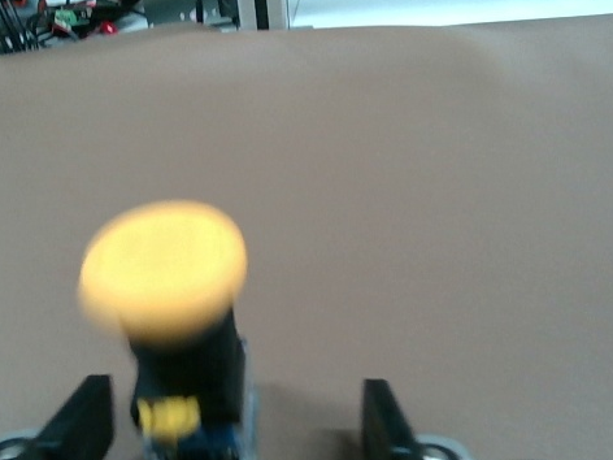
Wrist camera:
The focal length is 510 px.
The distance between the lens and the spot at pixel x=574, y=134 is 0.29 m.
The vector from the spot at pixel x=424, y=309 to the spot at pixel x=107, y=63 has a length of 0.37 m.
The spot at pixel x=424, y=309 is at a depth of 0.20 m.
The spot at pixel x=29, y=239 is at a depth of 0.24 m.
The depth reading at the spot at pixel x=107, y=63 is 0.43 m.
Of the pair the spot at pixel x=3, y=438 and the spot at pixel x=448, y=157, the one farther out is the spot at pixel x=448, y=157.
